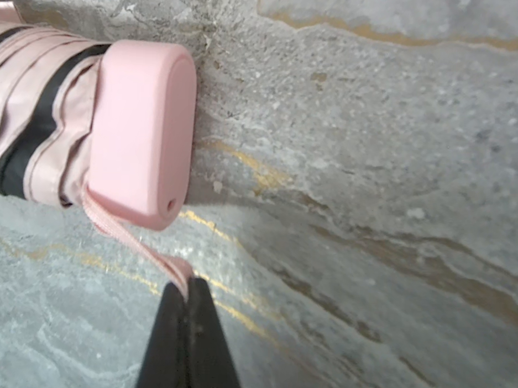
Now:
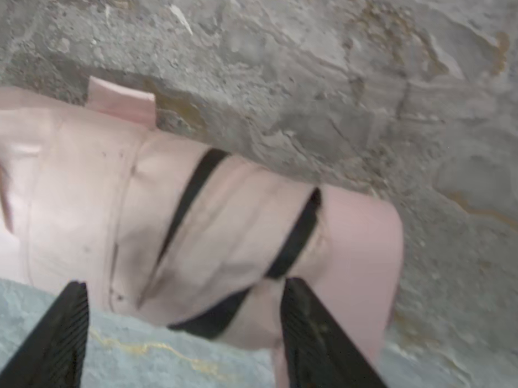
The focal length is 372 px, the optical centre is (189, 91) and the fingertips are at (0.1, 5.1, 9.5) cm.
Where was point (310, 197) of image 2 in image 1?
[95, 46]
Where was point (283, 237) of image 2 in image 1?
[51, 73]
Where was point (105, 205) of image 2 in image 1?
out of view
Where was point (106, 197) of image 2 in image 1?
out of view
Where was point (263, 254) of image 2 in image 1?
[34, 89]
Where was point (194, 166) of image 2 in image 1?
[0, 32]
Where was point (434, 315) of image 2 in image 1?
[282, 148]
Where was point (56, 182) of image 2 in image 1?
out of view
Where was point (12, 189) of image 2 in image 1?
out of view
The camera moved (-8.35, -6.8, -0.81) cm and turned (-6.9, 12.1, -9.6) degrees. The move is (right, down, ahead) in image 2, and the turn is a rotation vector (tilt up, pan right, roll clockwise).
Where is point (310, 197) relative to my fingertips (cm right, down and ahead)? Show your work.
Match in image 1: (95, 46)
Lens distortion: small
Without the rotation = (95, 46) rotated by (6.9, -12.1, 9.6) degrees = (16, -30)
Disparity in x = 16 - 310 = -294 px
Pixels from centre = 16 - 189 = -173 px
Depth = (focal length × move right - pixels from centre × move ahead) / disparity = (372 × (-8.35) - (-173) × (-0.81)) / (-294) = (-3106.2 - 140.13) / (-294) = -3246.33 / (-294) = 11.0 cm
Right of the camera ≈ 3.6 cm
Down from the camera ≈ 3.0 cm
From the fingertips = (right, down, depth) - fingertips = (3.6, 3.0, 11.0) - (0.1, 5.1, 9.5) = (3.5, -2.1, 1.5) cm
If I closed now, would that point be between the fingertips? no
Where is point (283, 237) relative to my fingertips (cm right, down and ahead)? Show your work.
Match in image 1: (51, 73)
Lens distortion: small
Without the rotation = (51, 73) rotated by (6.9, -12.1, 9.6) degrees = (-41, -10)
Disparity in x = -41 - 283 = -324 px
Pixels from centre = -41 - 189 = -230 px
Depth = (focal length × move right - pixels from centre × move ahead) / disparity = (372 × (-8.35) - (-230) × (-0.81)) / (-324) = (-3106.2 - 186.3) / (-324) = -3292.5 / (-324) = 10.2 cm
Right of the camera ≈ 2.6 cm
Down from the camera ≈ 3.7 cm
From the fingertips = (right, down, depth) - fingertips = (2.6, 3.7, 10.2) - (0.1, 5.1, 9.5) = (2.5, -1.4, 0.7) cm
If I closed now, would that point be between the fingertips? maybe
